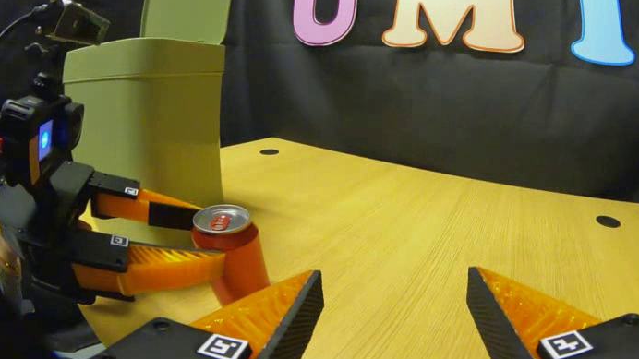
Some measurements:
Prompt: Estimate the camera's range to the can at 233,251. A rough figure will do.
Response: 225 mm

Prompt: The garbage bin at 143,117 or the spot at 567,326: which one is nearer the camera?
Response: The spot at 567,326

Prompt: Could you figure out which of the spot at 322,265 and the spot at 571,106 is farther away?
Response: The spot at 571,106

Prompt: the camera and the spot at 315,40 more than 400 mm apart?
Response: Yes

Prompt: Let me know the depth of the spot at 310,74. A rough figure will do.
Response: 857 mm

Prompt: Judge whether the spot at 326,93 lies more than 600 mm away from the camera.
Response: Yes

